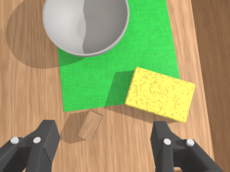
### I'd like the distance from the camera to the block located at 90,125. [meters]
0.293 m.

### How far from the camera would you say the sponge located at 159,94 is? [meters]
0.295 m.

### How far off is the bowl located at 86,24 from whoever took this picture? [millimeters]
339 mm.

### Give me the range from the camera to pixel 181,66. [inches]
13.0 in.

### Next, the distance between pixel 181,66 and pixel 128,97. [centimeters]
12.4 cm.

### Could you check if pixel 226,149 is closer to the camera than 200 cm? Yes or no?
Yes.

